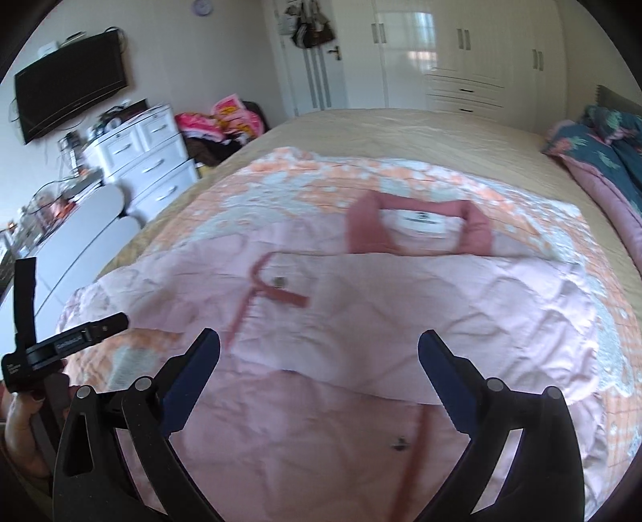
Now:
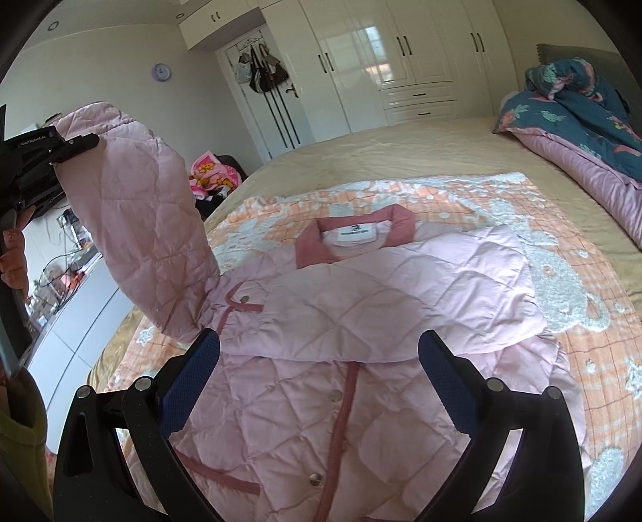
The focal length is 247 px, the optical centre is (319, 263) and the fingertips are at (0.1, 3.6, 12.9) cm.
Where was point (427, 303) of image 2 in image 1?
[517, 341]
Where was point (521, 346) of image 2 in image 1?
[582, 404]
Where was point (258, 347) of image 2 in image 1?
[296, 362]
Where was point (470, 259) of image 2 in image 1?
[557, 297]
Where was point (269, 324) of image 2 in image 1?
[317, 331]
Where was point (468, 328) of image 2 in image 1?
[549, 378]
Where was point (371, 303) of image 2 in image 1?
[460, 328]
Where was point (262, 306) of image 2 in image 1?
[306, 299]
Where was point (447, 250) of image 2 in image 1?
[538, 279]
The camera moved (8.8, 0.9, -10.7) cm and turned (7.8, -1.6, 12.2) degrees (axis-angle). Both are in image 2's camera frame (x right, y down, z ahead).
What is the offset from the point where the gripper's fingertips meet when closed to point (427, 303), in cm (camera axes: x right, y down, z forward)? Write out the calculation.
Same point in image 1: (517, 341)
Lens distortion: too large to triangulate
Depth by eye ≈ 26.5 cm
Right of the camera ≈ 12.6 cm
Down from the camera ≈ 4.7 cm
Offset = (right, down, depth) − fingertips = (12.6, 4.7, 26.5) − (0.1, 3.6, 12.9) = (12.5, 1.1, 13.6) cm
Is that point where the fingertips would close? no
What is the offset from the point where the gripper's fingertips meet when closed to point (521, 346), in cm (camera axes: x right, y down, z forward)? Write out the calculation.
Same point in image 1: (582, 404)
Lens distortion: too large to triangulate
Depth by eye ≈ 18.6 cm
Right of the camera ≈ 21.7 cm
Down from the camera ≈ 8.9 cm
Offset = (right, down, depth) − fingertips = (21.7, 8.9, 18.6) − (0.1, 3.6, 12.9) = (21.6, 5.3, 5.7) cm
Is that point where the fingertips would close? no
